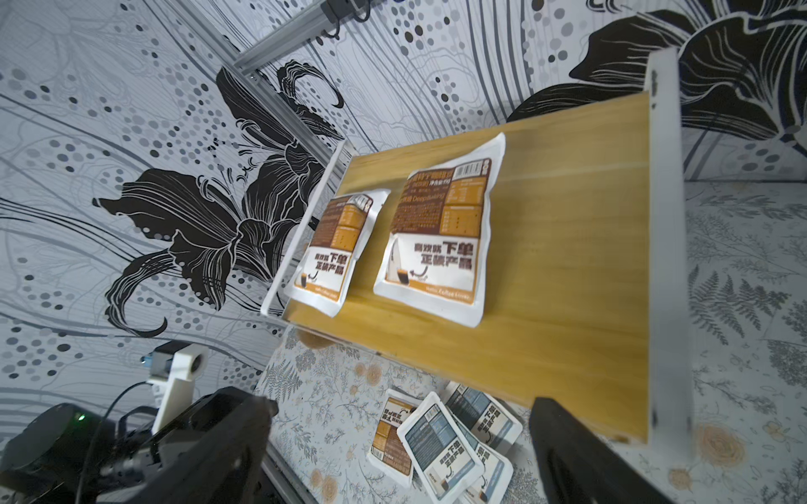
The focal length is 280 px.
How long does the bag at pixel [435, 254] measure from end to end (centimetres)?
11.1

What's the camera depth reading for the white pouch at pixel [320, 280] (centimetres)?
24.7

Let me know the depth of the bag at pixel [435, 254]. Use centimetres.
19.4

